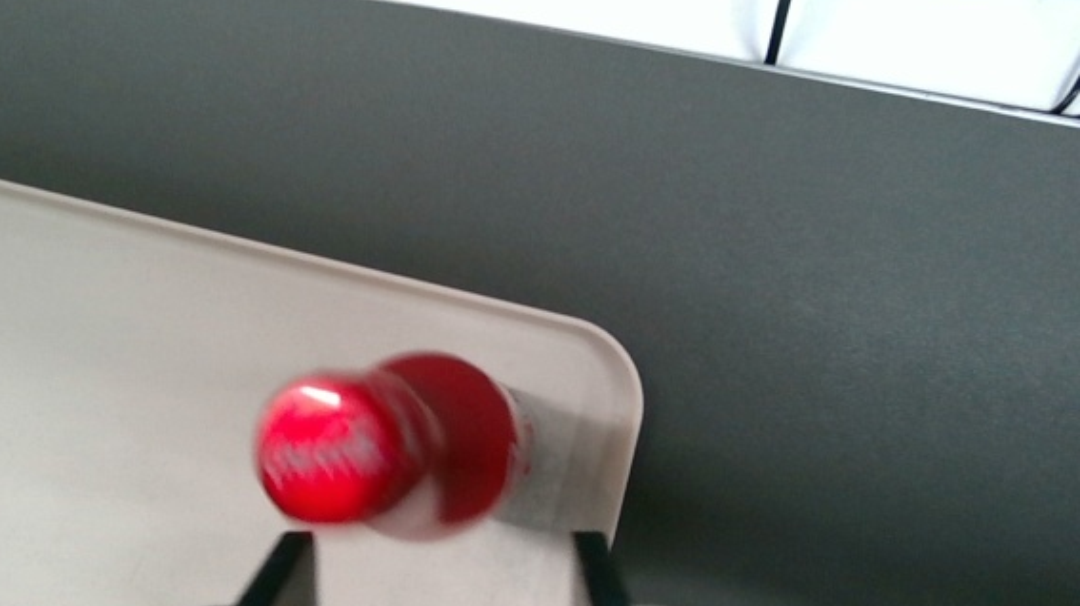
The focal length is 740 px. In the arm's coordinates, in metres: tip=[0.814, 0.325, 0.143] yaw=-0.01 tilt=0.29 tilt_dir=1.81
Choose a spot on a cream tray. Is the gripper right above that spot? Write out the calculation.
Cream tray: pixel (50, 389)
Going straight down, the gripper lands at: (455, 538)
Gap right in the image: about -0.195 m
Gap up in the image: about 0.048 m
Image right, in the arm's axes = (cos(yaw), sin(yaw)) = (cos(-0.01), sin(-0.01)) = (1.000, -0.010)
Image up, in the arm's axes = (-sin(yaw), cos(yaw)) = (0.010, 1.000)
Move = gap right * image right + gap up * image up = -0.195 * (1.000, -0.010) + 0.048 * (0.010, 1.000) = (-0.195, 0.050) m
New position = tip + move = (0.814, 0.325) + (-0.195, 0.050) = (0.619, 0.375) m
Distance to move = sqrt((-0.195)^2 + 0.050^2) = 0.201 m
Lined up (within 0.02 m)? 0.201 >= 0.02, so no
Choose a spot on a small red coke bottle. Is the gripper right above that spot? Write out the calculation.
Small red coke bottle: pixel (385, 448)
Going straight down, the gripper lands at: (455, 538)
Gap right in the image: about -0.006 m
Gap up in the image: about 0.026 m
Image right, in the arm's axes = (cos(yaw), sin(yaw)) = (cos(-0.01), sin(-0.01)) = (1.000, -0.010)
Image up, in the arm's axes = (-sin(yaw), cos(yaw)) = (0.010, 1.000)
Move = gap right * image right + gap up * image up = -0.006 * (1.000, -0.010) + 0.026 * (0.010, 1.000) = (-0.006, 0.026) m
New position = tip + move = (0.814, 0.325) + (-0.006, 0.026) = (0.808, 0.351) m
Distance to move = sqrt((-0.006)^2 + 0.026^2) = 0.027 m
Lined up (within 0.02 m)? 0.027 >= 0.02, so no
